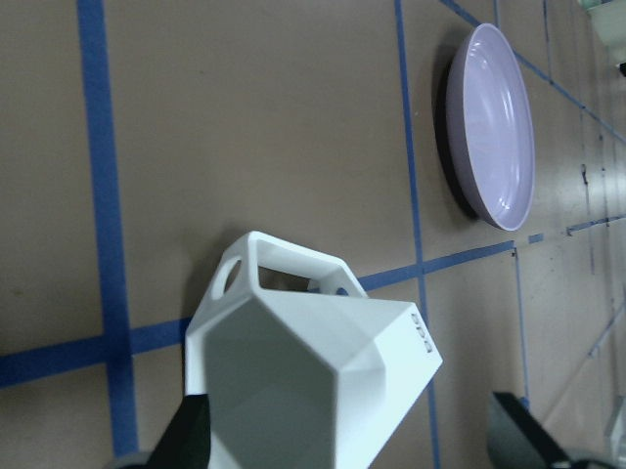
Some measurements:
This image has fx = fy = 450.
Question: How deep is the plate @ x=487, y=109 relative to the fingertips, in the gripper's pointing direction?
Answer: About 32.0 cm.

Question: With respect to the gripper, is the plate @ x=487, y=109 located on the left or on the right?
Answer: Right.

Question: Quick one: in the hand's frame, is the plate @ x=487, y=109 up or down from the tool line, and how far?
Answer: Up 15.4 cm.

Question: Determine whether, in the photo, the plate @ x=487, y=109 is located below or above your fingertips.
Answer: Above.

